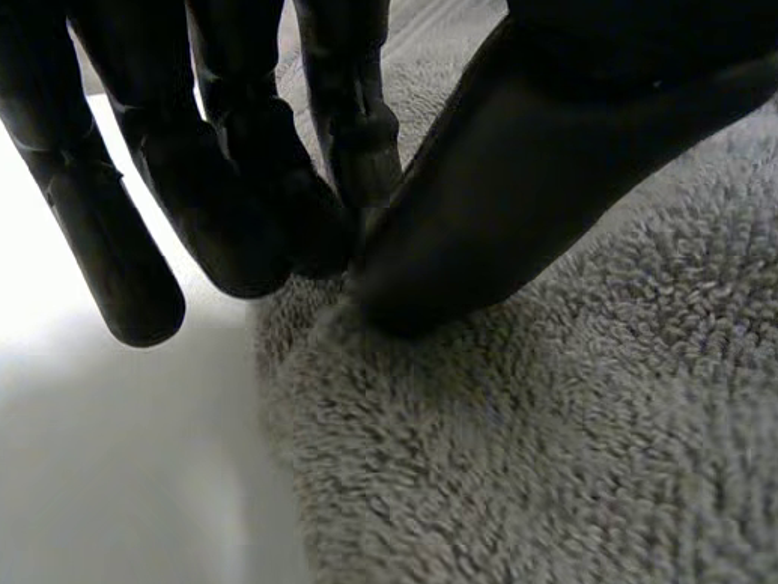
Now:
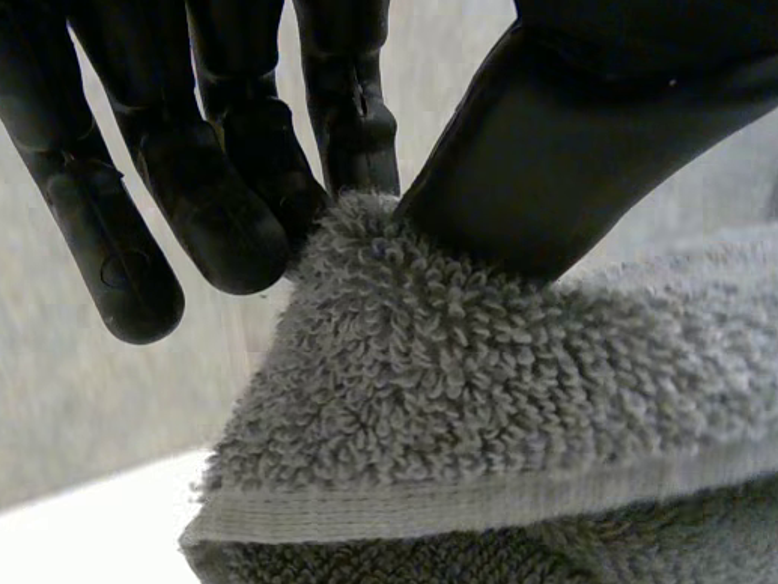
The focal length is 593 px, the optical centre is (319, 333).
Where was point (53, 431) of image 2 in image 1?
out of view
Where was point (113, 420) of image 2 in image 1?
out of view
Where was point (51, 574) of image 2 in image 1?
out of view
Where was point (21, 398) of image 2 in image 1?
out of view
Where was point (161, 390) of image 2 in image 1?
out of view
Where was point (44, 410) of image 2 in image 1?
out of view
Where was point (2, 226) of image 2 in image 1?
out of view
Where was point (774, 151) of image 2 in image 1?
out of view
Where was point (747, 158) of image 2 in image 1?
out of view
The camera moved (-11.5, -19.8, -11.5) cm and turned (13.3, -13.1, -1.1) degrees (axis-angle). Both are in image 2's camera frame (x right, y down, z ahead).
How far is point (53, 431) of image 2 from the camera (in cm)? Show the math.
Same point in image 1: out of view, so can't triangulate
Estimated depth ≈ 66.1 cm
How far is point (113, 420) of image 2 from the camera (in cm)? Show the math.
Same point in image 1: out of view, so can't triangulate
Estimated depth ≈ 68.9 cm
